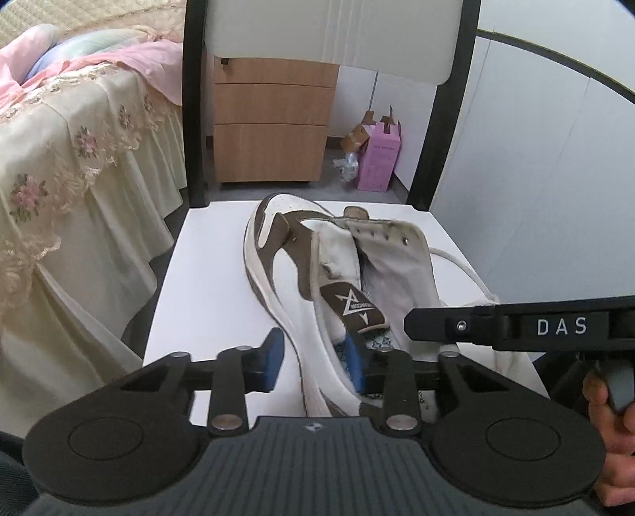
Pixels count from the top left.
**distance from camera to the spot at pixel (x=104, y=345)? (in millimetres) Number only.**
299

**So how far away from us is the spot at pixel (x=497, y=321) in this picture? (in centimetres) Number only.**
15.8

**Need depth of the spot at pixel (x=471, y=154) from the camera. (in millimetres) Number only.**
716

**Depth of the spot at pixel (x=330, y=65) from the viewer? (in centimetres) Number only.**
80.0

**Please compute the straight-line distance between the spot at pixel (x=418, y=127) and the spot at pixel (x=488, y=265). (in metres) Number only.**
0.581

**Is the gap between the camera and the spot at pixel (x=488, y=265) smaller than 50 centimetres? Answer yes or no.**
no

